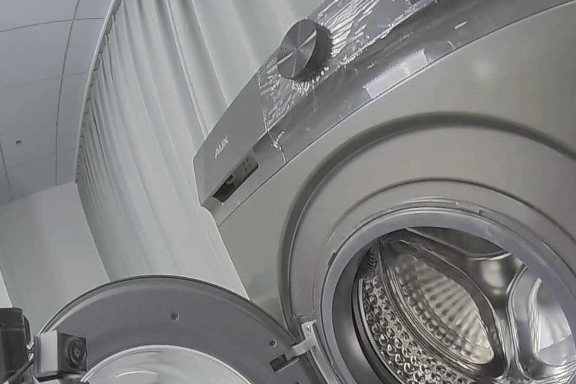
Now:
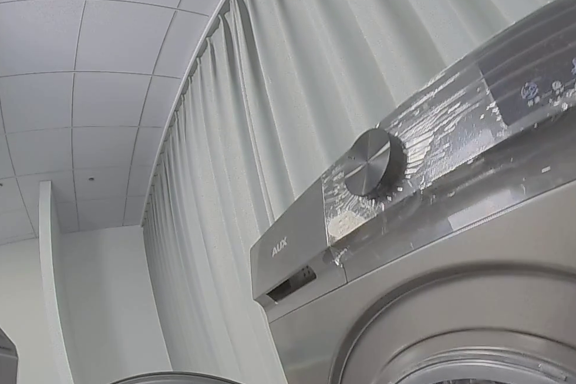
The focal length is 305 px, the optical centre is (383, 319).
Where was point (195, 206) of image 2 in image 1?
[130, 148]
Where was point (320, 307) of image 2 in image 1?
[264, 194]
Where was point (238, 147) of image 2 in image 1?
[170, 78]
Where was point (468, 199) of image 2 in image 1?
[385, 68]
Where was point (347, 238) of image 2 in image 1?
[283, 121]
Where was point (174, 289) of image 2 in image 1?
[118, 240]
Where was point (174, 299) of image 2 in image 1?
[119, 251]
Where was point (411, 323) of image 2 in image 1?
[346, 190]
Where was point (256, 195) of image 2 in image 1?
[192, 124]
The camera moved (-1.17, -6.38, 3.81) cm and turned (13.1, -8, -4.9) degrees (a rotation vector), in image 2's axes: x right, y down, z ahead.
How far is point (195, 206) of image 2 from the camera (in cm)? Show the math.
Match in image 1: (130, 148)
Lens distortion: too large to triangulate
Depth by eye ~ 187.8 cm
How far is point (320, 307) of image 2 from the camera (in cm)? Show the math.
Match in image 1: (264, 194)
Lens distortion: too large to triangulate
Depth by eye ~ 34.4 cm
